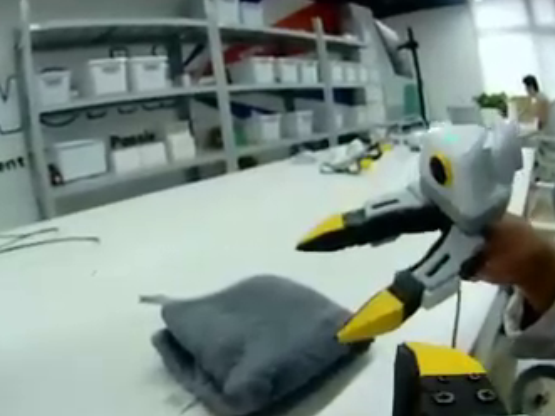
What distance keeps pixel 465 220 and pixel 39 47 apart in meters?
3.32

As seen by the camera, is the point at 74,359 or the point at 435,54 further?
the point at 435,54

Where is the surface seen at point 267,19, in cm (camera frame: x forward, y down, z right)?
(458.6, -266.4, -2.3)

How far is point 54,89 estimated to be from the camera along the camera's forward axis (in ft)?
7.01

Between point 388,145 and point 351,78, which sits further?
point 351,78

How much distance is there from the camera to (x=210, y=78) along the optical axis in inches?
144.68

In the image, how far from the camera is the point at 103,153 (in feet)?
8.68

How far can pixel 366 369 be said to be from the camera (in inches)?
13.21

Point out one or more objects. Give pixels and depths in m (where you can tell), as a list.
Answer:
- loose cable (2, 245)
- grey folded towel (254, 343): 0.320 m
- white table (49, 329): 0.412 m

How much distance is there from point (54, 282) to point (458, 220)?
658 mm

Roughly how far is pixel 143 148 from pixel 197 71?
4.413 feet

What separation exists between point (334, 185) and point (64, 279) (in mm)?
882

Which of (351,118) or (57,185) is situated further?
(351,118)

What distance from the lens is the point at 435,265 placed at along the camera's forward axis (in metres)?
0.25

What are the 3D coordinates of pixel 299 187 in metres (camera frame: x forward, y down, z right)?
(1.208, -0.070, 0.075)

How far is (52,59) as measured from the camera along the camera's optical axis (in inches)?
98.78

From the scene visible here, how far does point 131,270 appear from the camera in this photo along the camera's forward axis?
2.055ft

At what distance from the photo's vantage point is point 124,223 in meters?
0.95
